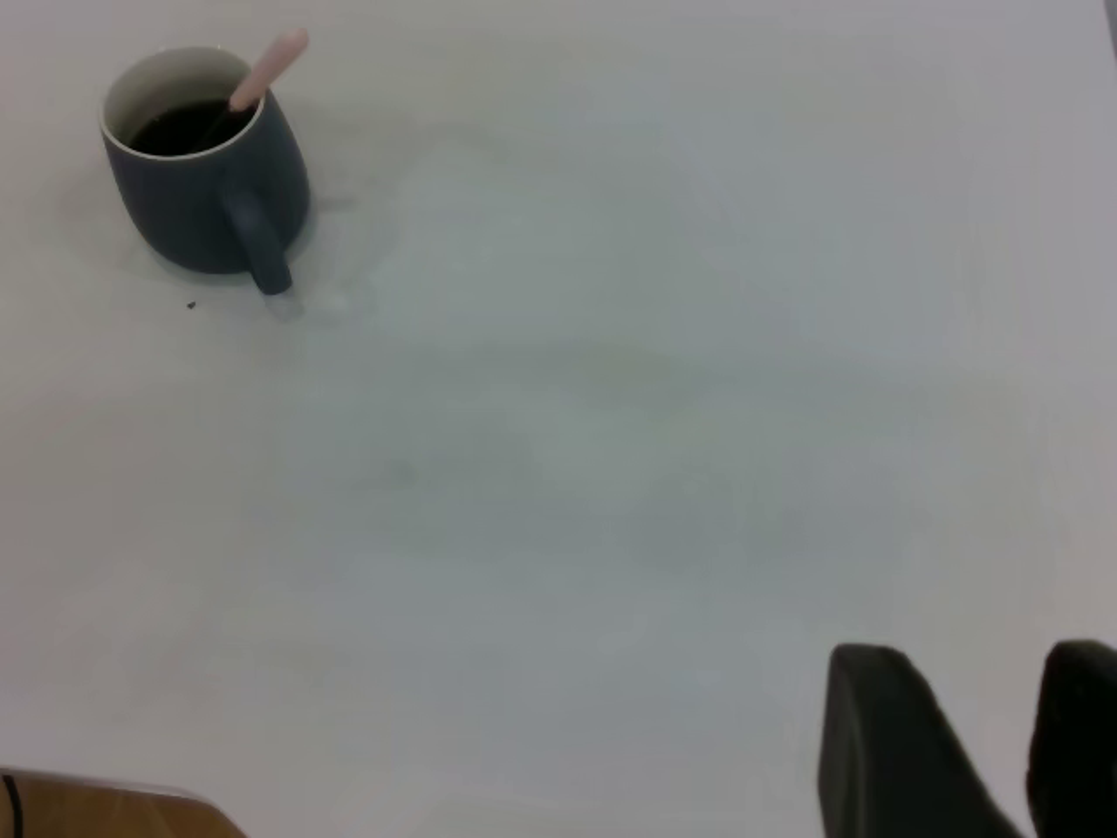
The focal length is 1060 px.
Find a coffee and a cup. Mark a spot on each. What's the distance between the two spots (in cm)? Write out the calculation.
Coffee: at (192, 130), depth ≈ 56.8 cm
Cup: at (222, 210), depth ≈ 53.2 cm
Offset across the image ≈ 5.6 cm
Depth offset = 56.8 − 53.2 = 3.6 cm
Straight-line distance = √(offset across the image² + depth offset²) = √(5.6² + 3.6²) = 6.7 cm
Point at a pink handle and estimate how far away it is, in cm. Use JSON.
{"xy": [246, 88], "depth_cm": 52.9}
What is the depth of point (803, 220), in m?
0.610
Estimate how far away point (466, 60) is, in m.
0.670
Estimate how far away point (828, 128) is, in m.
0.644
